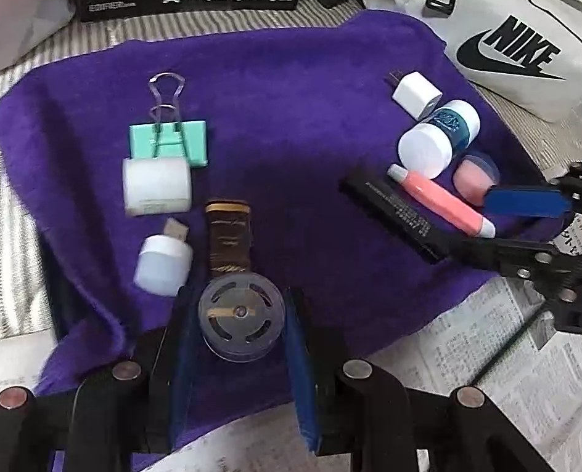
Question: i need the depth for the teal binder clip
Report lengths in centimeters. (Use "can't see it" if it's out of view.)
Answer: 19.2 cm

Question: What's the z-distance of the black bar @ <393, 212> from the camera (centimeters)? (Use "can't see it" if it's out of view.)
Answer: 21.7 cm

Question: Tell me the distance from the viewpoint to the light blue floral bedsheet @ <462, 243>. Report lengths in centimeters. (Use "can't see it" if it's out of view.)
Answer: can't see it

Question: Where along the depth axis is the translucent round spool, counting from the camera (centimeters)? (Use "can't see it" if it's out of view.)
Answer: 11.1 cm

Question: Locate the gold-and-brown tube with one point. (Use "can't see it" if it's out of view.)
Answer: <229, 239>

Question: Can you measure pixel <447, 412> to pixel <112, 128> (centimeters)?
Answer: 21.5 cm

